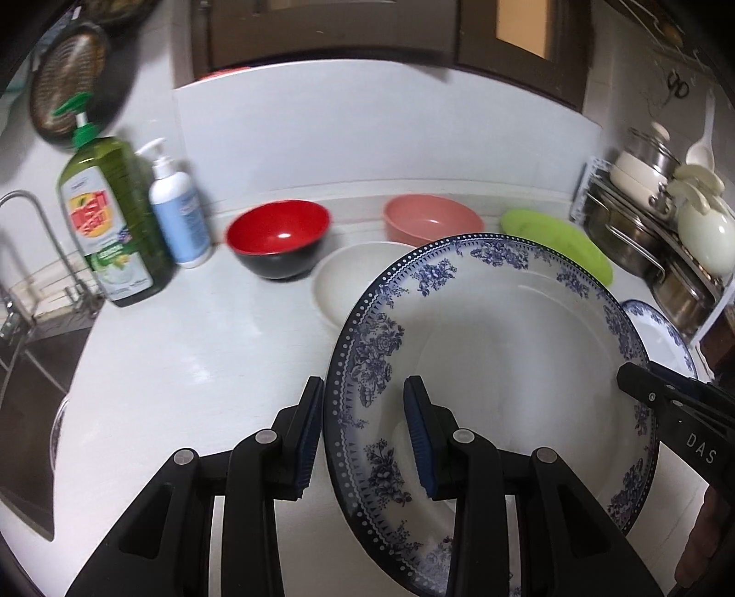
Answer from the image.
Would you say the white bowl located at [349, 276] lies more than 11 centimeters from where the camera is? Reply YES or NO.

YES.

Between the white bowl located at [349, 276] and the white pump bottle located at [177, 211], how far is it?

21.8 centimeters.

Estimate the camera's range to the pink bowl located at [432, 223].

35.5 centimeters.

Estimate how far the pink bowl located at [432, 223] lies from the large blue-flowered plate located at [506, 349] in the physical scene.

25.6 centimeters.

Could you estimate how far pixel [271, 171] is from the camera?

32.2 centimeters.

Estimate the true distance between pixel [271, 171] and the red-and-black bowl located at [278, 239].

10.0 centimeters.

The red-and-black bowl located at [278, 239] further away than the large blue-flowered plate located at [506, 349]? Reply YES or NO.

YES.

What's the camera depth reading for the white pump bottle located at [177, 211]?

26.0 centimeters.

